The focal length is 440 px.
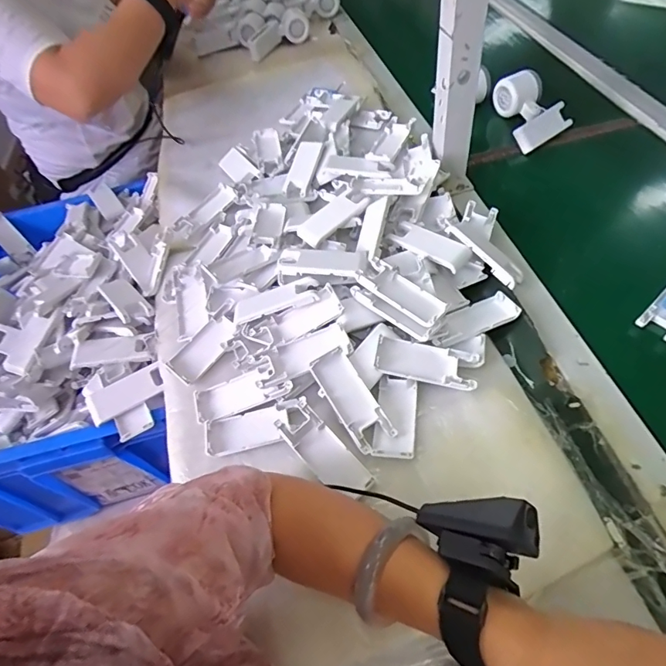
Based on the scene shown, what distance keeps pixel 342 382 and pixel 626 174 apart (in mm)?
511

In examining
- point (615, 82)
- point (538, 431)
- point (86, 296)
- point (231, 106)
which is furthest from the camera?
point (231, 106)

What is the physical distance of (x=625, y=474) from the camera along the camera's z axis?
38.8 centimetres

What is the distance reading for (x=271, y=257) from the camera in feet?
1.807

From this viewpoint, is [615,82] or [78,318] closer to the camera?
[78,318]

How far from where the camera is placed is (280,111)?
869 millimetres

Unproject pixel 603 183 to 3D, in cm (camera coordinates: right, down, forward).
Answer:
(37.2, -20.6, 60.9)

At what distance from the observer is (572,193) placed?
60.5 cm

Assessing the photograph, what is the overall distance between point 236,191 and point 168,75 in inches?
19.25

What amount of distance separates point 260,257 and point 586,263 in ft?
1.313

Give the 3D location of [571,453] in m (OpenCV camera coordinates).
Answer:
(0.219, 0.110, 0.405)

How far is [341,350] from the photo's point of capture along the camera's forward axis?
0.449m

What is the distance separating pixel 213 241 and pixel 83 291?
8.02 inches

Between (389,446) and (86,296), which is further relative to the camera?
(86,296)

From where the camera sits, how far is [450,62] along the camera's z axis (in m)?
0.528

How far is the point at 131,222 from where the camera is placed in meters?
0.705

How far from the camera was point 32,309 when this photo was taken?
585mm

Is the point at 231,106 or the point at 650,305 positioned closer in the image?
the point at 650,305

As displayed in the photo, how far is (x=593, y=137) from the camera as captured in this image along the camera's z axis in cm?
67.4

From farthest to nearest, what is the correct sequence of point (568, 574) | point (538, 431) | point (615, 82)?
point (615, 82)
point (538, 431)
point (568, 574)

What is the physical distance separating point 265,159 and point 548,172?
417mm

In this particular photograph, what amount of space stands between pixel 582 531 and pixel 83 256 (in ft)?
2.361

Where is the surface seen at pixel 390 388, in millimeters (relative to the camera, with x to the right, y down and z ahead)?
(59, 57, 452)
